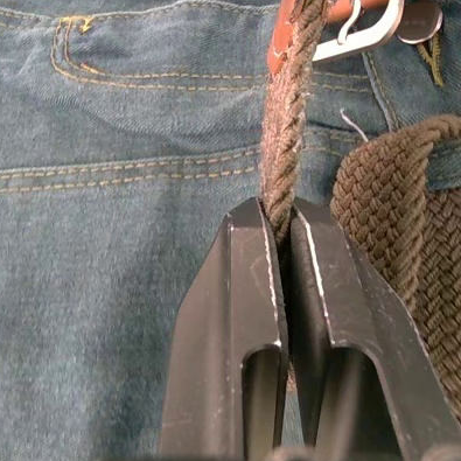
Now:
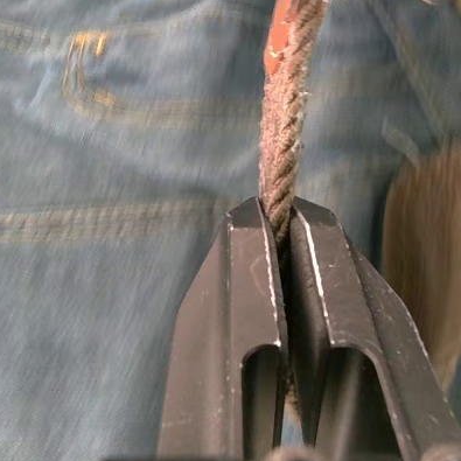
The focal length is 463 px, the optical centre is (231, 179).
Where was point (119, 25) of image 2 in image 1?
[104, 8]
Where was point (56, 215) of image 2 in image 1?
[40, 171]
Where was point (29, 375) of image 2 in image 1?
[10, 307]
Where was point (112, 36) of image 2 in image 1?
[98, 18]
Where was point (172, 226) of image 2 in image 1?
[146, 177]
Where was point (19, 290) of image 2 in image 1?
[3, 234]
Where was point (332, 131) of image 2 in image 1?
hidden
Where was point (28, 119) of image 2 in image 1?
[16, 86]
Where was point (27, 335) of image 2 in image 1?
[9, 273]
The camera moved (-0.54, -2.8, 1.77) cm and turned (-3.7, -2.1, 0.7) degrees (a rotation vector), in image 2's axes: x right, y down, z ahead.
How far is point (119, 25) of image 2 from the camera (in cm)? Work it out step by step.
Match in image 1: (104, 8)
Lens distortion: small
With the camera's turn undone = (104, 8) rotated by (3.7, 2.1, -0.7) degrees = (117, -24)
Shift in y = -24 - 25 = -49 px
Pixels from centre = -24 - 179 = -203 px
Depth = (focal length · move down - pixels from centre · move ahead) / shift = (463 · (-2.8) - (-203) · 1.77) / (-49) = (-1296.4 - (-359.31)) / (-49) = -937.09 / (-49) = 19.1 cm
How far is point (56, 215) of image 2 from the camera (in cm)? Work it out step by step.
Match in image 1: (40, 171)
Lens distortion: small
With the camera's turn undone = (40, 171) rotated by (3.7, 2.1, -0.7) degrees = (59, 144)
Shift in y = 144 - 215 = -71 px
Pixels from centre = 144 - 179 = -35 px
Depth = (focal length · move down - pixels from centre · move ahead) / shift = (463 · (-2.8) - (-35) · 1.77) / (-71) = (-1296.4 - (-61.95)) / (-71) = -1234.45 / (-71) = 17.4 cm
